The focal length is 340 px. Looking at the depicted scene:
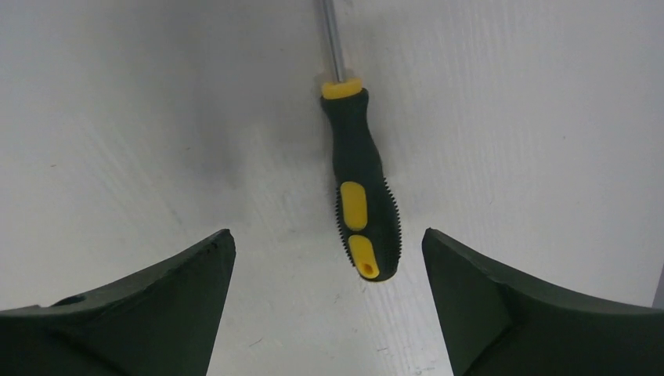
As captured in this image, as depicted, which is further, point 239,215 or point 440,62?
point 239,215

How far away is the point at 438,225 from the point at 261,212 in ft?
0.328

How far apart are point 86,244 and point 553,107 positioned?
0.823 ft

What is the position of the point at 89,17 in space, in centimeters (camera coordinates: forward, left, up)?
(13.0, 9.4, 6.7)

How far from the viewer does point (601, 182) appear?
0.191 metres

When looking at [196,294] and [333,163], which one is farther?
[333,163]

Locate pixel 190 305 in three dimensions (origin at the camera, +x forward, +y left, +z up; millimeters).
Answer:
(101, 42, -34)

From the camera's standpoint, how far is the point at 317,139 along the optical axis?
162 millimetres

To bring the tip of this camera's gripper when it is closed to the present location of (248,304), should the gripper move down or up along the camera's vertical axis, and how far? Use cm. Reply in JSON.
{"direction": "down", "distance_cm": 5.3}

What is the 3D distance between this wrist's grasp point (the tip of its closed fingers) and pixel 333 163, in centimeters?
3.4

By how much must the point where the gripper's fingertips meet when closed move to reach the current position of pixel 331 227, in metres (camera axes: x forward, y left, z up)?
(0.039, -0.001, -0.002)

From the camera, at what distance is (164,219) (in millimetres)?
176

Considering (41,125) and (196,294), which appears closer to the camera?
(196,294)

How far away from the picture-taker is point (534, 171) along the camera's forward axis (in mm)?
183

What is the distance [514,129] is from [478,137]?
0.019 m

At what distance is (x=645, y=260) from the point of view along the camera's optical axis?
0.742 ft

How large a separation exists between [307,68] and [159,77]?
0.063 m

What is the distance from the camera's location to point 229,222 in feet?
0.591

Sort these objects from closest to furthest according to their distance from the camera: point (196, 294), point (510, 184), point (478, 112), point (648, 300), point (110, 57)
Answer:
1. point (196, 294)
2. point (110, 57)
3. point (478, 112)
4. point (510, 184)
5. point (648, 300)

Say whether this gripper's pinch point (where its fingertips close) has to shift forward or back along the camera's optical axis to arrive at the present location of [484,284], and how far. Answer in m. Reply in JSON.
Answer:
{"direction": "back", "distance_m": 0.062}

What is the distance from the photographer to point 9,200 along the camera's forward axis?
16.3 centimetres

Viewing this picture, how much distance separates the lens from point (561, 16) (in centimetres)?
14.6

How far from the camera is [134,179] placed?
0.164m

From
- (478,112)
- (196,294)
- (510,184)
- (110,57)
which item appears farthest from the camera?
(510,184)

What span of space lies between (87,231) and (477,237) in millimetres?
217

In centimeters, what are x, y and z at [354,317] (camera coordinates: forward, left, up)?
(22.5, -1.5, -8.4)

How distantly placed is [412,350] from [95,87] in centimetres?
25.1
